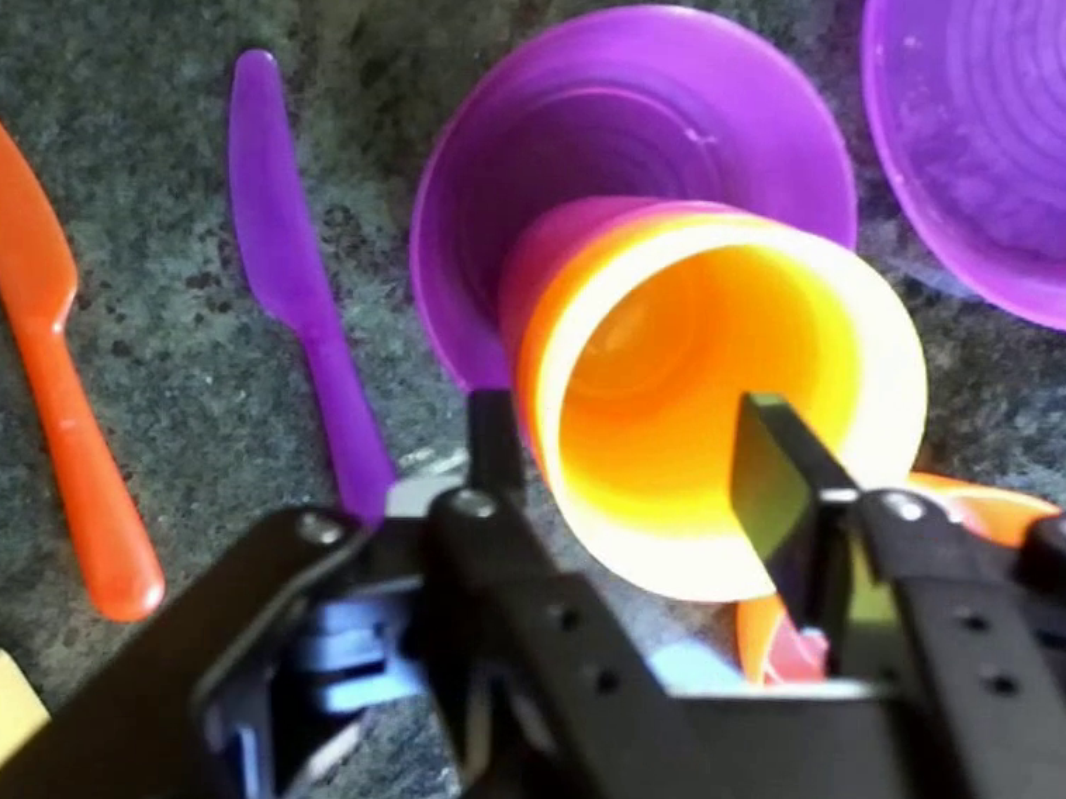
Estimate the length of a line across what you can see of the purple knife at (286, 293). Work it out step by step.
Actual size ≈ 2.2 cm
Edges: (257, 302), (328, 282)
Size in the image = √((328 − 257)² + (302 − 282)²) = 74 px
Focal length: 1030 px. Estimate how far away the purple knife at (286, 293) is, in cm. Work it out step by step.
Distance = focal length × actual size ÷ size in the image = 1030 × 2.2 ÷ 74 = 30.6 cm
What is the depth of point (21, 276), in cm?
29.5
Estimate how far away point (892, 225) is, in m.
0.326
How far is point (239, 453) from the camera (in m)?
0.319
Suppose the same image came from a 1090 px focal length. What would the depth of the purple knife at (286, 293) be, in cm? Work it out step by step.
Distance = focal length × actual size ÷ size in the image = 1090 × 2.2 ÷ 74 = 32.4 cm
